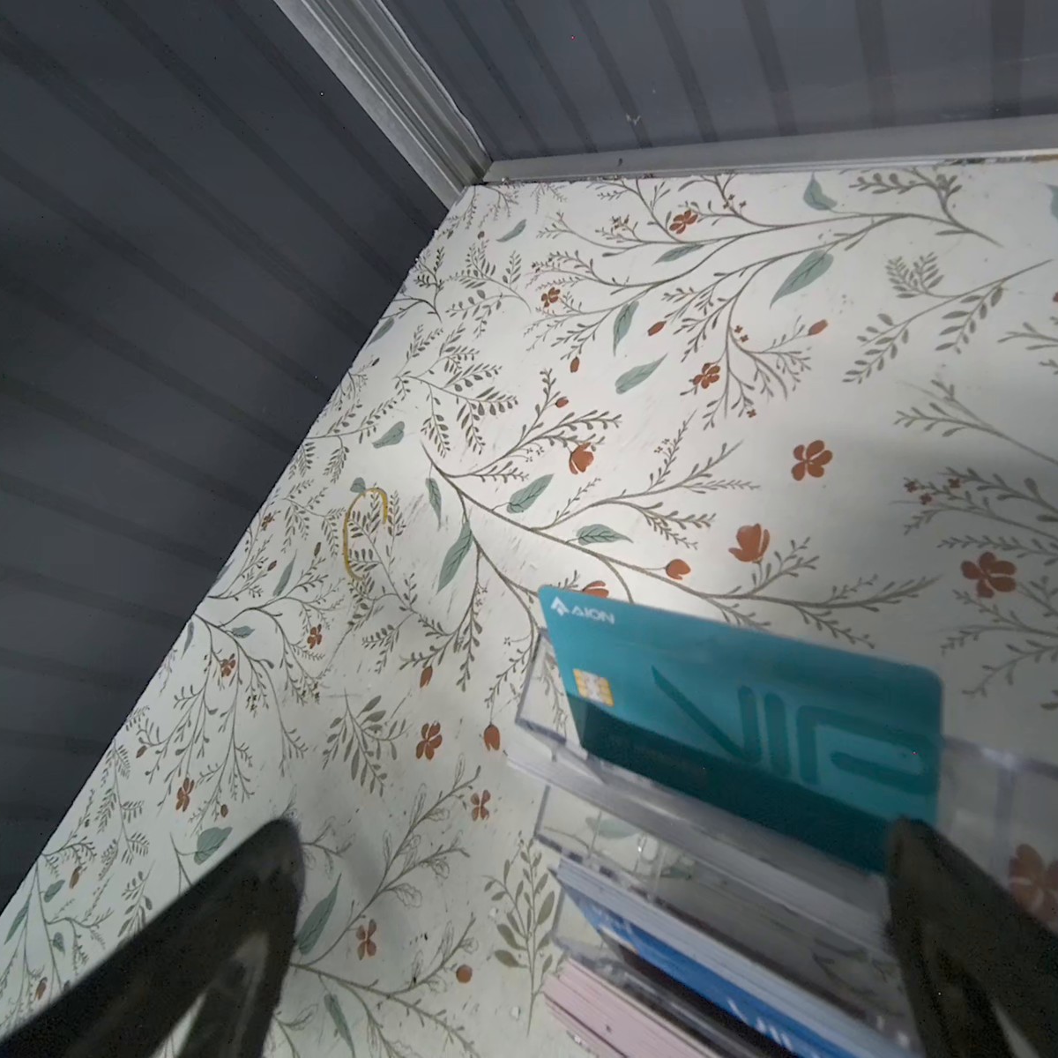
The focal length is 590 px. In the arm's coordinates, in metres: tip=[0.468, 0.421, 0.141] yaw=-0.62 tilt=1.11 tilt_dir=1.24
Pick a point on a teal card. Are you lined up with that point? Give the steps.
Teal card: at (784, 729)
Where the gripper would land if lowered vertically: (792, 884)
Offset right in the image ≈ 0.027 m
Offset up in the image ≈ 0.021 m
Image right, in the arm's axes = (cos(yaw), sin(yaw)) = (cos(-0.62), sin(-0.62)) = (0.814, -0.581)
Image up, in the arm's axes = (-sin(yaw), cos(yaw)) = (0.581, 0.814)
Move = offset right × image right + offset up × image up = 0.027 × (0.814, -0.581) + 0.021 × (0.581, 0.814) = (0.034, 0.001) m
Goal = tip + move = (0.468, 0.421) + (0.034, 0.001) = (0.502, 0.422) m
Length of the move = √(0.034² + 0.001²) = 0.034 m
Lined up (within 0.02 m)? 0.034 ≥ 0.02, so no
